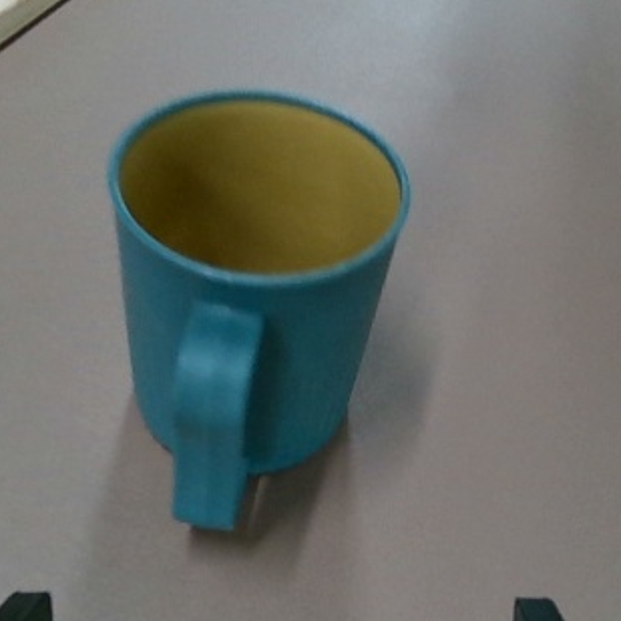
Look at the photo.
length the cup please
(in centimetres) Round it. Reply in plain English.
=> The maximum extent of the cup is roughly 12 centimeters.
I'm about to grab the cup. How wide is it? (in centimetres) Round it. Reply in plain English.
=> The cup has a width of 7 centimeters.
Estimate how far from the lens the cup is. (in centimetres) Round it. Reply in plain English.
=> The camera sees the cup at a depth of 26 centimeters.
